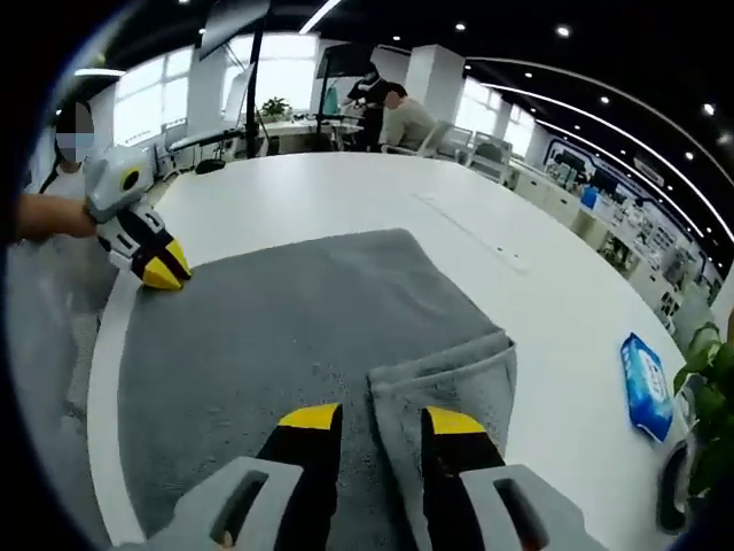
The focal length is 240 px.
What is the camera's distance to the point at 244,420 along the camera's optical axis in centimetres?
12.0

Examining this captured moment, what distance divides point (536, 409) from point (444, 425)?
0.143 m

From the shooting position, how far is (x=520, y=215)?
1.853ft

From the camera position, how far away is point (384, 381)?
0.159m

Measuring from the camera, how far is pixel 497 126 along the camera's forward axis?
418.9 centimetres

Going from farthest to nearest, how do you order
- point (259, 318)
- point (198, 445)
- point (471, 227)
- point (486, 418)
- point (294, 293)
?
point (471, 227) → point (294, 293) → point (259, 318) → point (486, 418) → point (198, 445)

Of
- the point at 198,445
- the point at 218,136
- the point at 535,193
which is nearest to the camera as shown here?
the point at 198,445

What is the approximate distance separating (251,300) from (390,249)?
0.540 ft

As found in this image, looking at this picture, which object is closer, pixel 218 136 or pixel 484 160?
pixel 218 136

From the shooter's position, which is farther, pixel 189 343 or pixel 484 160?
pixel 484 160

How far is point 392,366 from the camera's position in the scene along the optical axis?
0.555ft

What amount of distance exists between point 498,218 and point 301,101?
417.3cm

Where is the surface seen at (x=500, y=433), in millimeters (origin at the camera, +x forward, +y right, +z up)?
(132, 86, -98)

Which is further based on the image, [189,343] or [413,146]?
[413,146]

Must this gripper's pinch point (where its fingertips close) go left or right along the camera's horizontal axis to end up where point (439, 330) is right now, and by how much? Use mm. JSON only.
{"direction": "right", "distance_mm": 43}

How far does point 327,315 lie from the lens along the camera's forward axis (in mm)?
198

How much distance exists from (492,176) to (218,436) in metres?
2.749

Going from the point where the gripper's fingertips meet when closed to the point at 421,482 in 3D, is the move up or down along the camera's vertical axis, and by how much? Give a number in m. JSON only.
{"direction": "down", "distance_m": 0.056}

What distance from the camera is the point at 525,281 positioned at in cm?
30.9

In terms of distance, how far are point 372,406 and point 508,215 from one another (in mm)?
584

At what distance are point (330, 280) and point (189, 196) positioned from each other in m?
0.426

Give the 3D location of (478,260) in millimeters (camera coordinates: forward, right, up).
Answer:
(327, 147, 48)

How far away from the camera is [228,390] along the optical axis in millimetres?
132

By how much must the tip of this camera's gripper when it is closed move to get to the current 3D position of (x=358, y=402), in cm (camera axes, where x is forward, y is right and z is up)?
(1.9, -2.3, -1.6)

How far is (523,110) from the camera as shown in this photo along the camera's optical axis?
3.937 metres

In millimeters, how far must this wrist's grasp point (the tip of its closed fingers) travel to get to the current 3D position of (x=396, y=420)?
28

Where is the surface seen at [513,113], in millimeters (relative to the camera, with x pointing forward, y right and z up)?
(4002, 3336, 4410)
